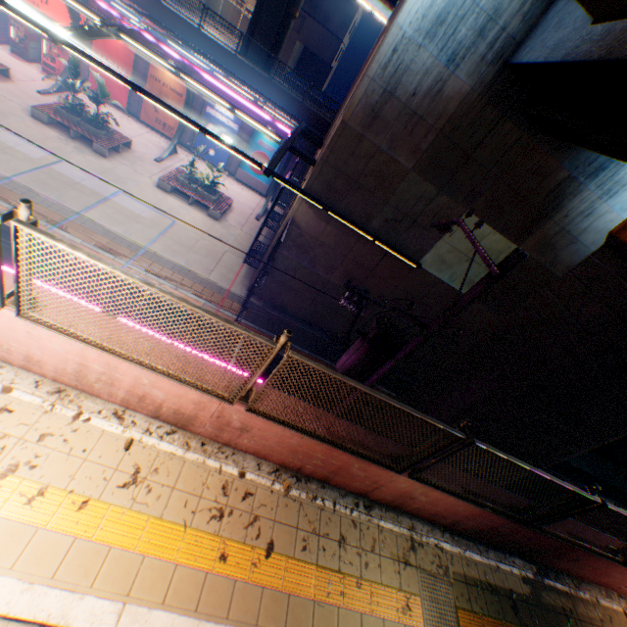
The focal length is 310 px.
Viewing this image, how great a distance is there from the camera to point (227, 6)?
116ft

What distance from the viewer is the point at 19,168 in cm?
1403

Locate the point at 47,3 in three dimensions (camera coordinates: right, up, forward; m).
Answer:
(-16.25, 18.95, 19.16)

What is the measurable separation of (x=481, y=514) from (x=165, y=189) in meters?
20.8

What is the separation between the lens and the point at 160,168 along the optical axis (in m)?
20.2

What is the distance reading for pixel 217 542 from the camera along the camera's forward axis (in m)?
3.69

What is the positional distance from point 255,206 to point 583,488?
76.8 feet

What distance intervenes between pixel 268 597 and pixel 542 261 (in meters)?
16.0

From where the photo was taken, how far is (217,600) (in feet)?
11.0

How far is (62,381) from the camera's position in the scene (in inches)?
153

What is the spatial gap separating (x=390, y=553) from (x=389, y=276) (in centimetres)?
1210

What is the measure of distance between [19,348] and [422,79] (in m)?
12.9

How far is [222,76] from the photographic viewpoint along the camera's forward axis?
15.2 meters

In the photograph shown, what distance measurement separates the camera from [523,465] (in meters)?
3.92

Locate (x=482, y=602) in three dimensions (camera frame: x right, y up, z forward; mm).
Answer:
(2653, -4545, 4922)

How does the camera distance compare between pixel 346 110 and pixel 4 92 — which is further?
pixel 4 92

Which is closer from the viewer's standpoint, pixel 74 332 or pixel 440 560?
pixel 74 332

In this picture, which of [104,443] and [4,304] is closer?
[4,304]

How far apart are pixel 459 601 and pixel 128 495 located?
503cm

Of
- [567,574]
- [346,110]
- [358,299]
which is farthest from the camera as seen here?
[346,110]

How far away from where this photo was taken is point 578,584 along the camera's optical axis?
6.24 m

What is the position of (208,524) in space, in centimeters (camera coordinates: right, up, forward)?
(-126, -253, 375)

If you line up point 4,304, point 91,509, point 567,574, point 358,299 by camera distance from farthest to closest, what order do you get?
point 358,299, point 567,574, point 91,509, point 4,304
